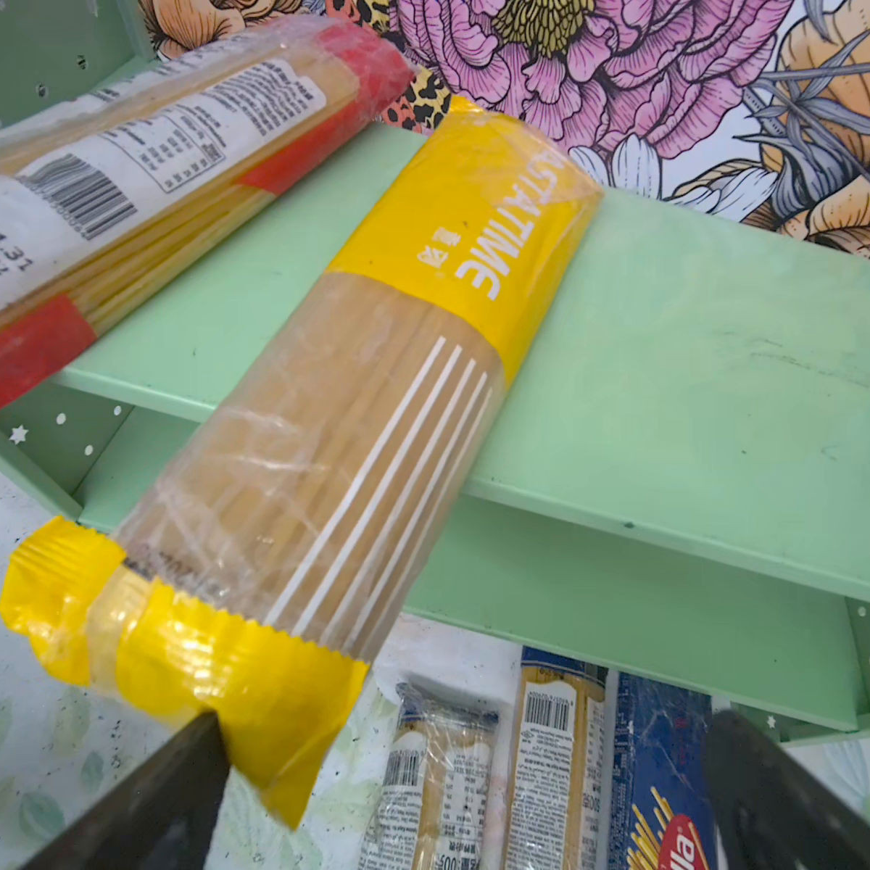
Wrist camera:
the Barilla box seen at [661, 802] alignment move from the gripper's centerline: right: 137 mm / down: 259 mm
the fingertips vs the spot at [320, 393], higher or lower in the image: lower
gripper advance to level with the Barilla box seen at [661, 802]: 137 mm
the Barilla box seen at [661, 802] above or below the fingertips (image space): below
